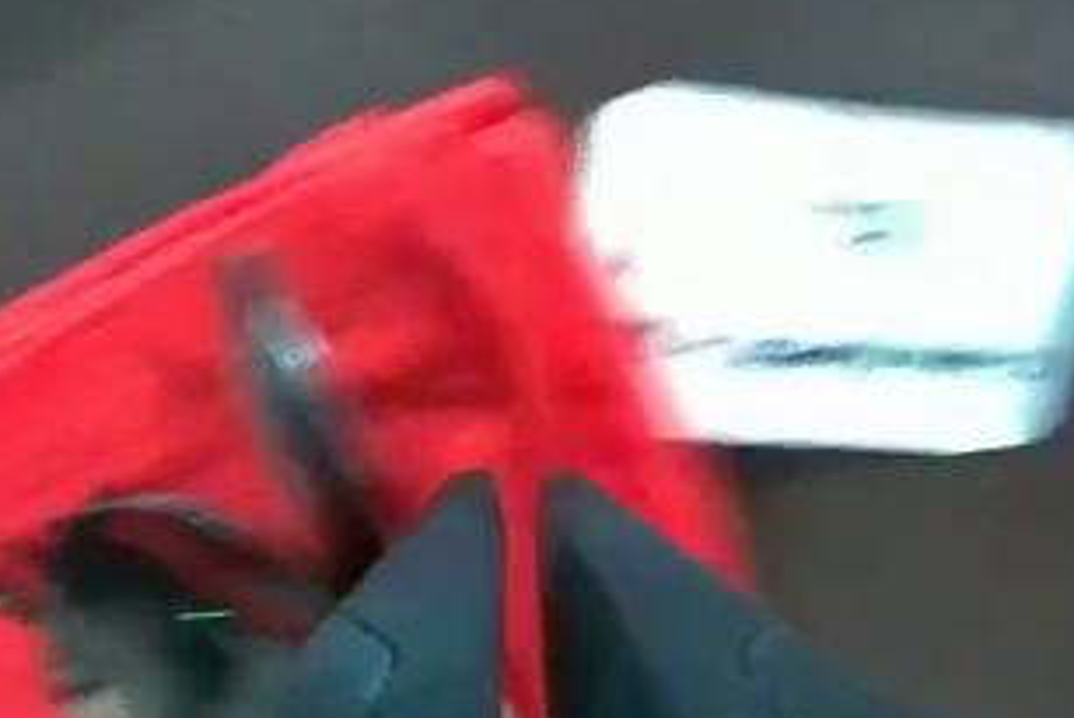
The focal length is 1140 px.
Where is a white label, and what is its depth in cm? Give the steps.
Position in the image: (862, 267)
Opposite edges: (837, 448), (871, 106)
Size in the image = √((871 - 837)² + (448 - 106)²) = 344 px
Physical size ≈ 3.7 cm
Distance = focal length × physical size / size in the image = 1140 × 3.7 / 344 = 12.3 cm
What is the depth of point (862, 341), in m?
0.12
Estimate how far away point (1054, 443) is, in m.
0.12
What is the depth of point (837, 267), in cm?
12.1
